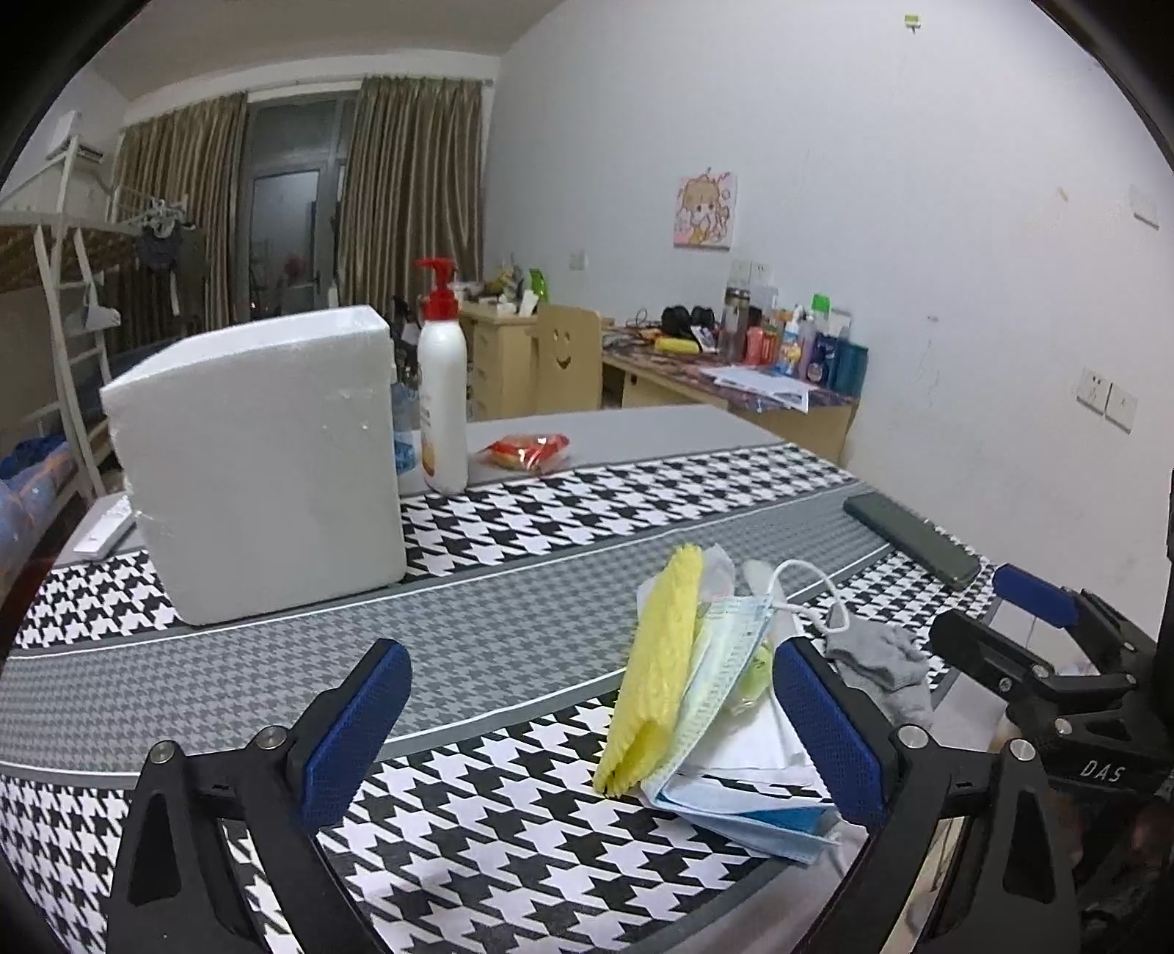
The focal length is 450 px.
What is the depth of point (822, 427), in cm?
100.8
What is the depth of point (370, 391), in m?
0.21
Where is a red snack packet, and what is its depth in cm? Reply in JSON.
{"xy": [519, 452], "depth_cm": 42.5}
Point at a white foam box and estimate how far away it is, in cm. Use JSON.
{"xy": [250, 435], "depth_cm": 17.9}
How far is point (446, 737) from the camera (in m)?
0.18
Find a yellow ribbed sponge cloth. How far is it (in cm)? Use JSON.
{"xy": [642, 720], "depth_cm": 13.9}
